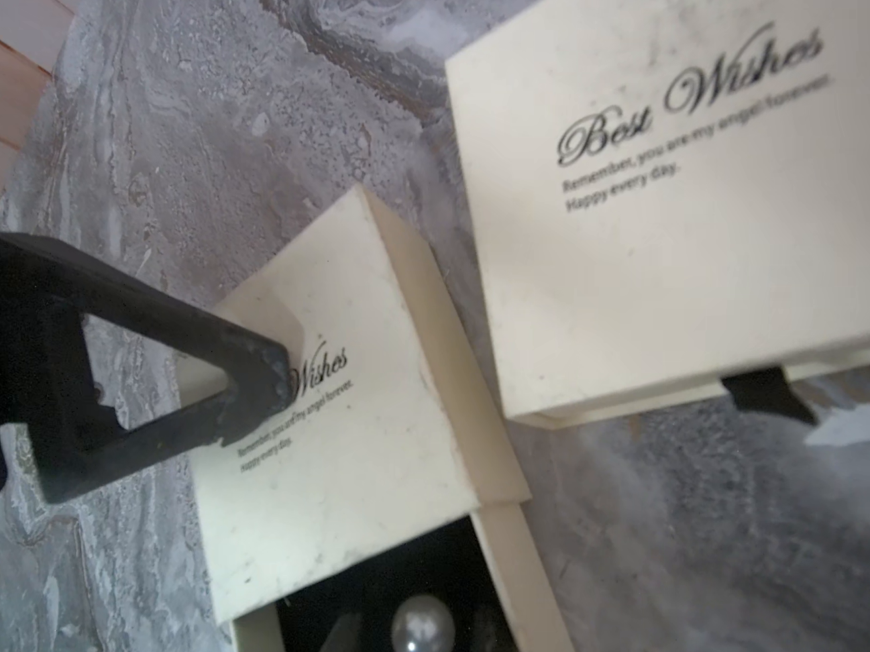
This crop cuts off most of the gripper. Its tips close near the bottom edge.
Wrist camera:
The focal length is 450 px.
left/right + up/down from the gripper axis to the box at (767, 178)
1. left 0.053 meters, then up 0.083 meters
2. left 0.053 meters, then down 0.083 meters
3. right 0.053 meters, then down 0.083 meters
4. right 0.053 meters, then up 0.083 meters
4

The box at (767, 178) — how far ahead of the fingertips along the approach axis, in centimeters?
1.3 centimeters.

